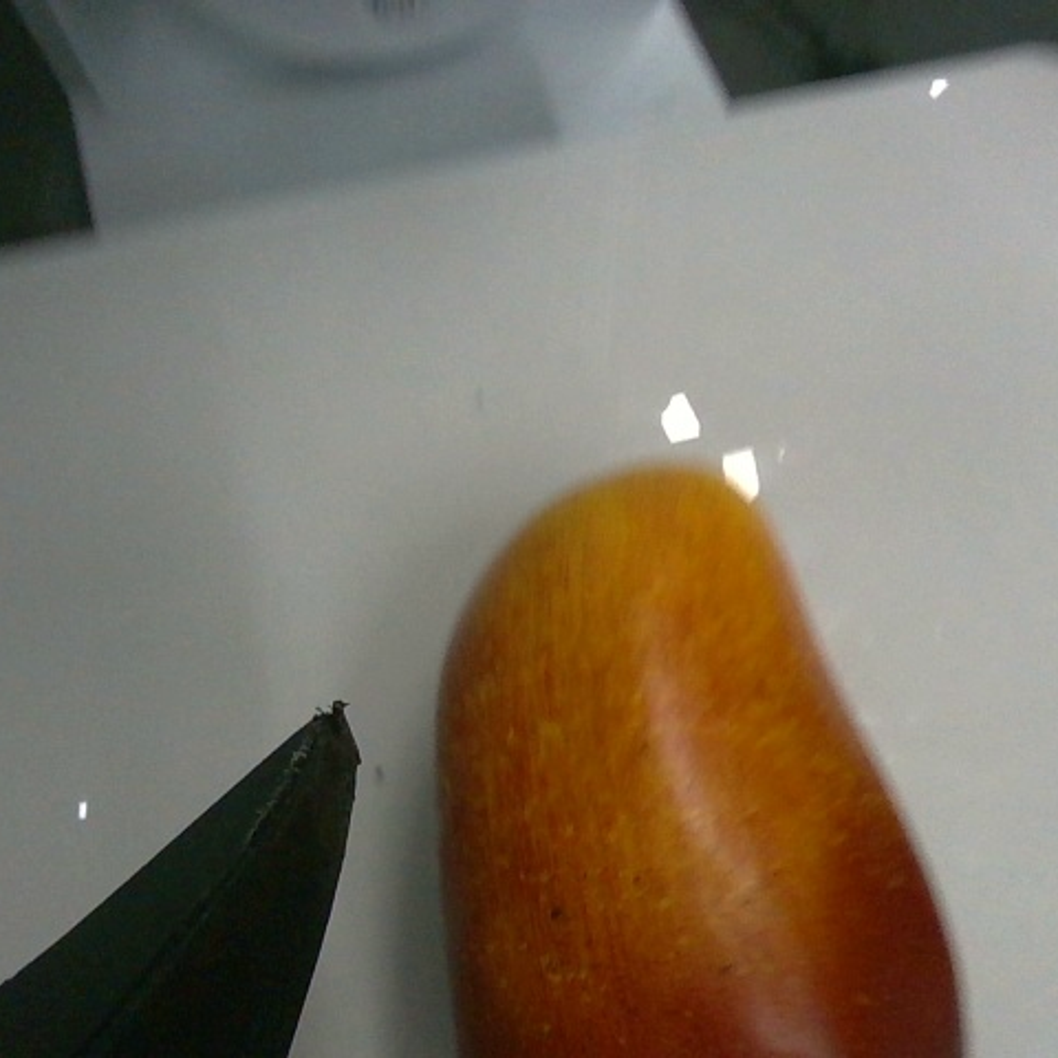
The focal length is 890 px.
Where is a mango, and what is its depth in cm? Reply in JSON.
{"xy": [682, 796], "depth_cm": 10.1}
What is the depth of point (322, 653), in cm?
15.9
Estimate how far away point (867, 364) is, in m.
0.200
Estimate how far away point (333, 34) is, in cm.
23.3
